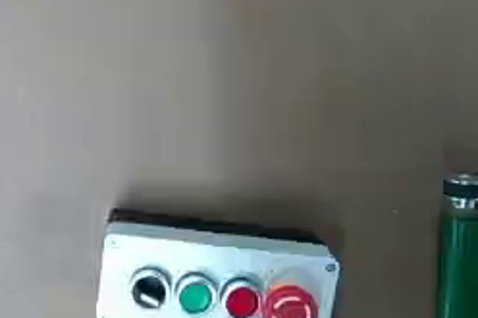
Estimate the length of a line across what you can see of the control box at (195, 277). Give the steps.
Real size ≈ 16.9 cm
Edges: (102, 267), (336, 294)
Size in pixels = √((336 - 102)² + (294 - 267)²) = 236 px
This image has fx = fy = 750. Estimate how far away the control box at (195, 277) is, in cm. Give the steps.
Distance = focal length × real size / size in pixels = 750 × 16.9 / 236 = 53.7 cm
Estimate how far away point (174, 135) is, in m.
0.587
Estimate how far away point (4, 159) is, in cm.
58.9
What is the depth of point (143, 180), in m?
0.593
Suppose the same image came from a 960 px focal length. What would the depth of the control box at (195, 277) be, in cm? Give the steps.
Distance = focal length × real size / size in pixels = 960 × 16.9 / 236 = 68.7 cm
